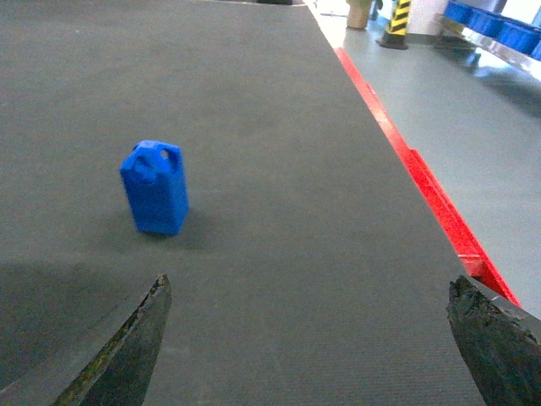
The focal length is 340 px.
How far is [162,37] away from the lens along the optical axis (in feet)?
2.822

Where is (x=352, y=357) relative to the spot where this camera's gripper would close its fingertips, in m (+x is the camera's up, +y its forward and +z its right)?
(-0.097, 0.170, 0.052)

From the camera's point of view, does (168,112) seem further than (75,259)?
Yes

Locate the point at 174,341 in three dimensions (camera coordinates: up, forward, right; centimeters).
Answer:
(-10.5, 26.9, -8.2)

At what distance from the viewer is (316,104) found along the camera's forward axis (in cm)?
64.2

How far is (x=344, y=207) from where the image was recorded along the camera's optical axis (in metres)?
0.411

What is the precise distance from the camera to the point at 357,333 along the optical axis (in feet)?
0.942

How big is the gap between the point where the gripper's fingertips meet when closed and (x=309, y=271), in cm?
23.4

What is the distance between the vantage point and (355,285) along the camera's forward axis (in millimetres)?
324

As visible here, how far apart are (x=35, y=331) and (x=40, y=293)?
3.6 centimetres

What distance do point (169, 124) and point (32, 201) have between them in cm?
22.6

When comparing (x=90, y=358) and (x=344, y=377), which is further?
(x=344, y=377)

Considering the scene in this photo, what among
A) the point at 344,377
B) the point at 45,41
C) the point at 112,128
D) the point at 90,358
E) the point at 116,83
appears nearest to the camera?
the point at 90,358

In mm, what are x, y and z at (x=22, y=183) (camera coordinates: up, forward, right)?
(31, 392, -299)

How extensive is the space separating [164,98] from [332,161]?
1.076 ft

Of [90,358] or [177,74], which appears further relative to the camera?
[177,74]

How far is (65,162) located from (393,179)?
43.4 cm

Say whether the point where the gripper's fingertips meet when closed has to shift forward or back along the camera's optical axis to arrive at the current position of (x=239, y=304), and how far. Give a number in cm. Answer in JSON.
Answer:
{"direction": "forward", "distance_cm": 19.7}

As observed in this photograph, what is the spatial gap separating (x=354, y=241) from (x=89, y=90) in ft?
1.758

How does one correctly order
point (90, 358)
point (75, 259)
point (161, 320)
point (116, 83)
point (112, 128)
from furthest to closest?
1. point (116, 83)
2. point (112, 128)
3. point (75, 259)
4. point (161, 320)
5. point (90, 358)

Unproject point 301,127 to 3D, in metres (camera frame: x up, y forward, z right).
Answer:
(0.137, 0.565, 0.040)

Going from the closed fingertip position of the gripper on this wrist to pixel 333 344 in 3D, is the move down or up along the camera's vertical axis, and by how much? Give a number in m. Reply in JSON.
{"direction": "down", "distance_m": 0.089}

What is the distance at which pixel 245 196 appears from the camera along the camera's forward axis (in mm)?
409

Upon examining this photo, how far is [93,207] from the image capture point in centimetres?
37.1

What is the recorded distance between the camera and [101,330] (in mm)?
74

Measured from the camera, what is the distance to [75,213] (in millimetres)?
362

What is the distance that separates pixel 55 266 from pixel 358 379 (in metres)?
0.284
